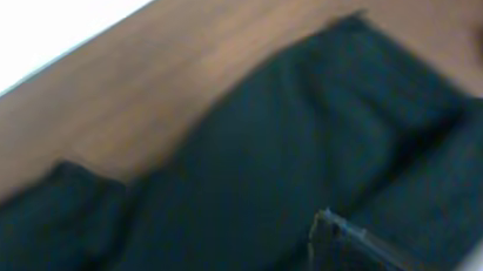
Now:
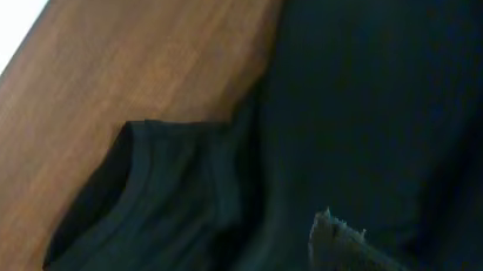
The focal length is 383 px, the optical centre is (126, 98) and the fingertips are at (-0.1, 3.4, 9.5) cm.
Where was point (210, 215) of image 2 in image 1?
[88, 241]
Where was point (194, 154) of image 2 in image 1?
[95, 197]
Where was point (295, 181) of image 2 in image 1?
[152, 242]
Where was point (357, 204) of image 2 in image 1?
out of view
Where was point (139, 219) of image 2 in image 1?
[37, 226]
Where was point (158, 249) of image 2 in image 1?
[41, 253]
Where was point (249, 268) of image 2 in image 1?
out of view
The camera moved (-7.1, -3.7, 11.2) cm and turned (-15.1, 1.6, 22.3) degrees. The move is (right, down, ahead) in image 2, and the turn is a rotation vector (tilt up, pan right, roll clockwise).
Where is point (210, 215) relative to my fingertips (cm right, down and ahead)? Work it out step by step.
In image 1: (88, 241)
Lens distortion: small
With the camera's turn undone = (88, 241) rotated by (15.1, -1.6, -22.3) degrees = (115, 142)
Parallax in x = 115 - 210 = -95 px
Pixels from centre = 115 - 126 = -11 px
Depth = (focal length · move right - pixels from centre · move ahead) / parallax = (383 · (-7.1) - (-11) · 11.2) / (-95) = (-2719.3 - (-123.2)) / (-95) = -2596.1 / (-95) = 27.3 cm
Right of the camera = (x - centre x) · depth / focal length = (210 - 126) · 27.3 / 383 = 6.0 cm
Down from the camera = (y - centre y) · depth / focal length = (215 - 98) · 27.3 / 383 = 8.3 cm
From the fingertips = (right, down, depth) - fingertips = (6.0, 8.3, 27.3) - (-0.1, 3.4, 9.5) = (6.1, 4.9, 17.8) cm
If I closed now, would that point be between the fingertips? no
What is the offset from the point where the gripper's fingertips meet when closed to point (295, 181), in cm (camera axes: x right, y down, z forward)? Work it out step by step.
In image 1: (152, 242)
Lens distortion: small
With the camera's turn undone = (152, 242) rotated by (15.1, -1.6, -22.3) degrees = (171, 120)
Parallax in x = 171 - 295 = -124 px
Pixels from centre = 171 - 126 = 45 px
Depth = (focal length · move right - pixels from centre · move ahead) / parallax = (383 · (-7.1) - 45 · 11.2) / (-124) = (-2719.3 - 504) / (-124) = -3223.3 / (-124) = 26.0 cm
Right of the camera = (x - centre x) · depth / focal length = (295 - 126) · 26.0 / 383 = 11.5 cm
Down from the camera = (y - centre y) · depth / focal length = (181 - 98) · 26.0 / 383 = 5.6 cm
From the fingertips = (right, down, depth) - fingertips = (11.5, 5.6, 26.0) - (-0.1, 3.4, 9.5) = (11.6, 2.2, 16.5) cm
If I closed now, would that point be between the fingertips? no
